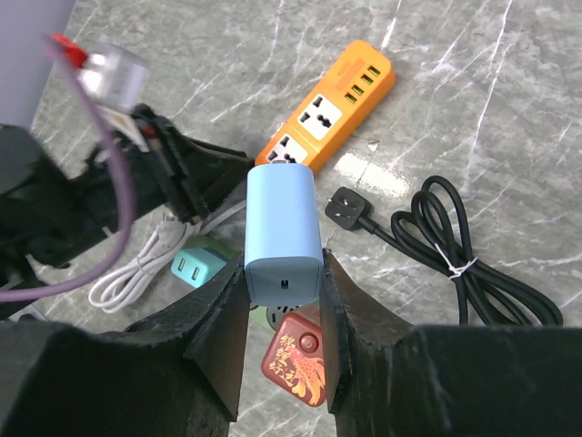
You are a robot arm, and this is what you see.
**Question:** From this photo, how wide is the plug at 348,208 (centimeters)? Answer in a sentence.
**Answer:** The real width of the plug at 348,208 is roughly 3.5 centimeters.

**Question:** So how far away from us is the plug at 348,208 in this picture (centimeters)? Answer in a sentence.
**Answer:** The estimated depth of the plug at 348,208 from the camera is 34.1 centimeters.

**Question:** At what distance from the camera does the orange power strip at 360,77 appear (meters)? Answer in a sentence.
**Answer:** The camera sees the orange power strip at 360,77 at a depth of 0.331 meters.

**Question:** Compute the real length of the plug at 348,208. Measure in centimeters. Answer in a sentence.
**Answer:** At its longest, the plug at 348,208 measures roughly 5.0 centimeters.

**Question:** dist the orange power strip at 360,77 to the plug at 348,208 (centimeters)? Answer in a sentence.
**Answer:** The estimated distance from the plug at 348,208 to the orange power strip at 360,77 is 12.2 centimeters.

